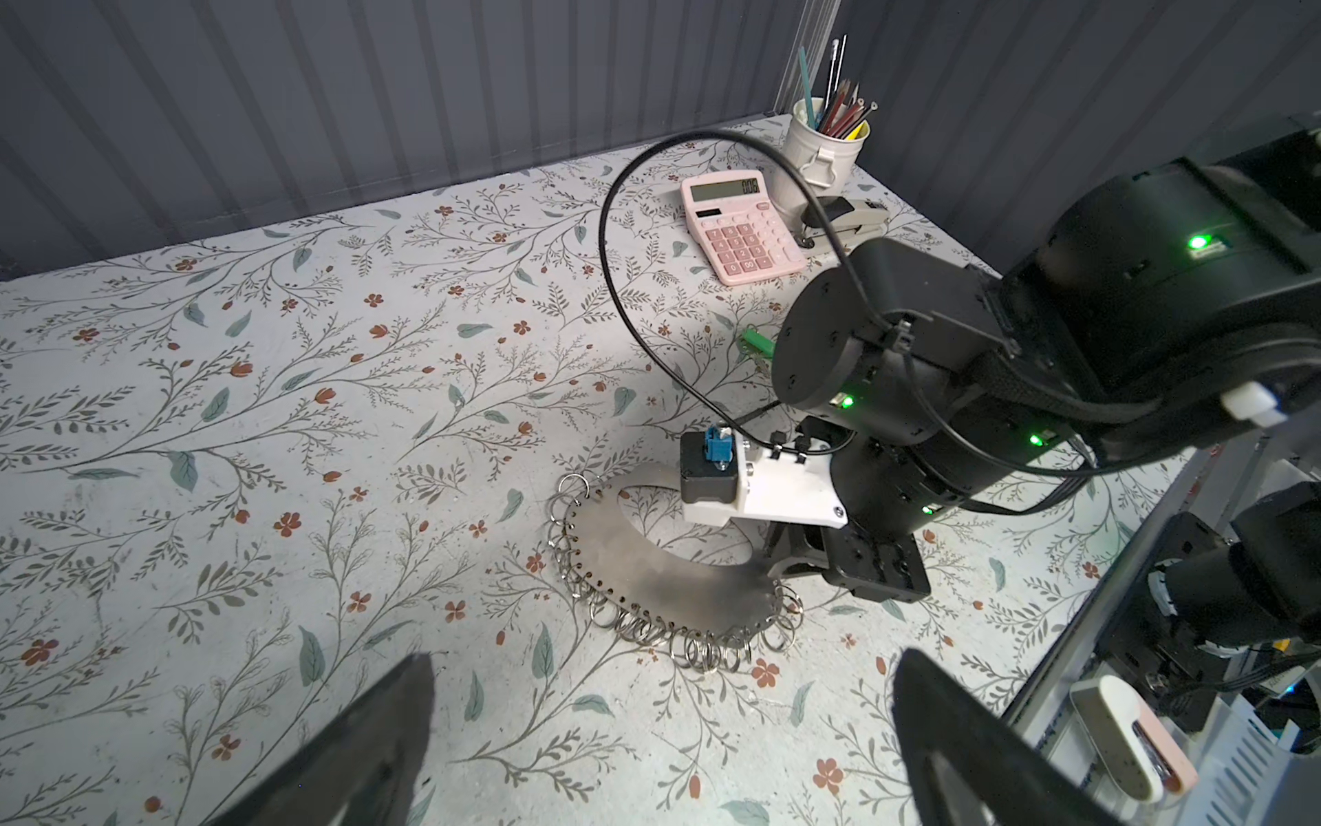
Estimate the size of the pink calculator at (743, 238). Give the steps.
Physical size ≈ 15.0 cm
Edge pixels: (710, 173), (765, 279)
Size in the image = √((765 - 710)² + (279 - 173)²) = 119 px
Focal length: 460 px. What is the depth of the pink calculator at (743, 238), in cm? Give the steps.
Distance from the camera = focal length × physical size / size in the image = 460 × 15.0 / 119 = 58.0 cm
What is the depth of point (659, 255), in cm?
54.7
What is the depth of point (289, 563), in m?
0.314
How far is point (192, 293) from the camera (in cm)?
42.1
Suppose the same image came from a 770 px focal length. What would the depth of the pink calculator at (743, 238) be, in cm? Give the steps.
Distance from the camera = focal length × physical size / size in the image = 770 × 15.0 / 119 = 97.1 cm
